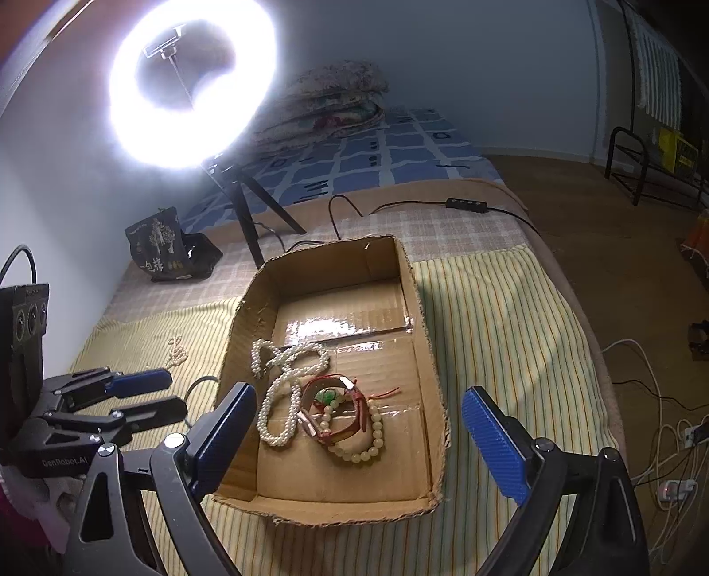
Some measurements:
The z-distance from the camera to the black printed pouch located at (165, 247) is 41.3 cm.
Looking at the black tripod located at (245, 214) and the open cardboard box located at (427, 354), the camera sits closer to the open cardboard box.
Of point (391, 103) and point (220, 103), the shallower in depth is point (220, 103).
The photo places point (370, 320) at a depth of 29.0 cm.
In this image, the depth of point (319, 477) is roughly 19.4 cm.
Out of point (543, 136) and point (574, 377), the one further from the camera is point (543, 136).
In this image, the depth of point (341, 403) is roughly 23.5 cm.
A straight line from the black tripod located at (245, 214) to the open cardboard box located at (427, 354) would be 33.3 cm long.
